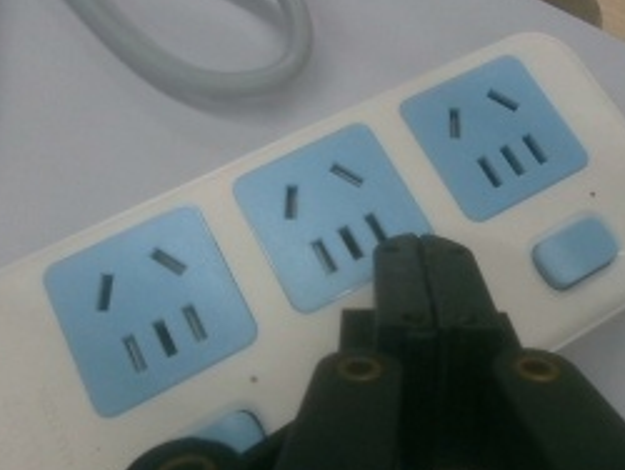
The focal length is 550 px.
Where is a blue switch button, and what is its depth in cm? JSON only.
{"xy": [573, 253], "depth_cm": 11.7}
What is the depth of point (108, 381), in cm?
10.4
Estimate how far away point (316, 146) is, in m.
0.122
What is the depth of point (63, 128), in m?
0.152
